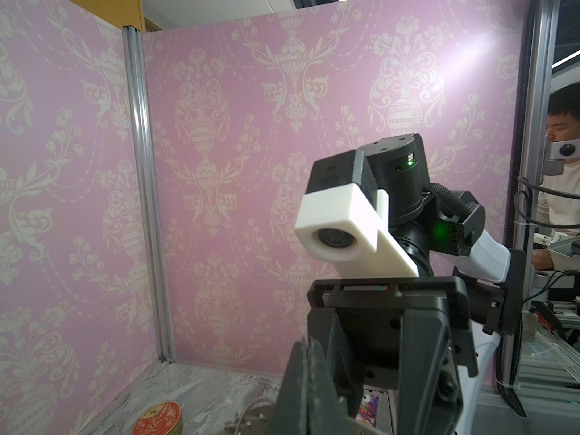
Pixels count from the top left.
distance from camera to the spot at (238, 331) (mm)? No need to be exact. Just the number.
811
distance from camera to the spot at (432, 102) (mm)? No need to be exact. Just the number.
555
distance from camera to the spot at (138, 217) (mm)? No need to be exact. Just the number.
781
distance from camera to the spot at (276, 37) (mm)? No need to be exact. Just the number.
632
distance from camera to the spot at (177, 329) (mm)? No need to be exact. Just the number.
873
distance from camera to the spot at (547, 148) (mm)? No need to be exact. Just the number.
481
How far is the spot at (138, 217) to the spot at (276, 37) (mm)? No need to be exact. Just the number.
626
